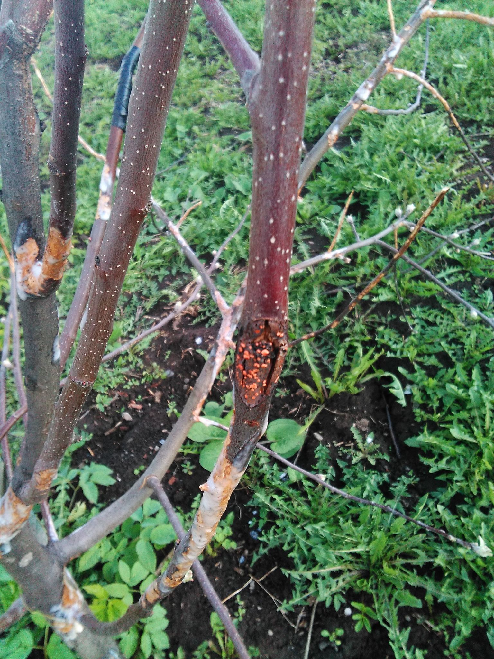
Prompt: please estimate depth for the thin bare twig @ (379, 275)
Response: 53.6 centimeters.

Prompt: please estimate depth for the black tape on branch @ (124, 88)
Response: 54.6 centimeters.

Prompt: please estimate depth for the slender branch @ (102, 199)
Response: 65.1 centimeters.

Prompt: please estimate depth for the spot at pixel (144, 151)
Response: 41.5 centimeters.

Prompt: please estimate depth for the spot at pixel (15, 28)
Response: 48.8 centimeters.

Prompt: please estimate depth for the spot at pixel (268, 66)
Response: 31.9 centimeters.

